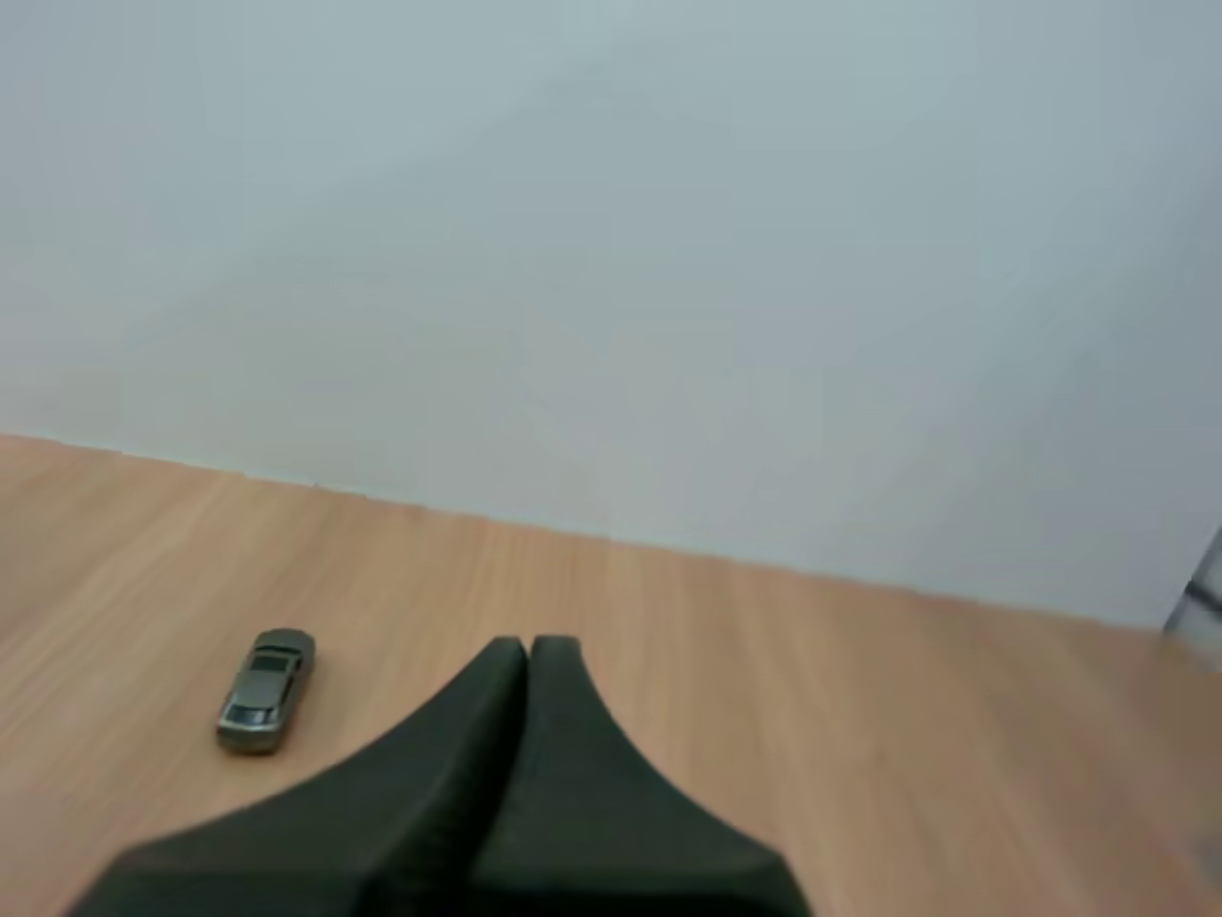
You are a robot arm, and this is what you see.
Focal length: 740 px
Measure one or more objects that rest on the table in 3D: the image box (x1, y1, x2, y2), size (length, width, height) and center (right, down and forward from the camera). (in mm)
- dark gray toy car: [216, 629, 315, 755]; [59, 26, 23]; [-144, 98, 312] mm

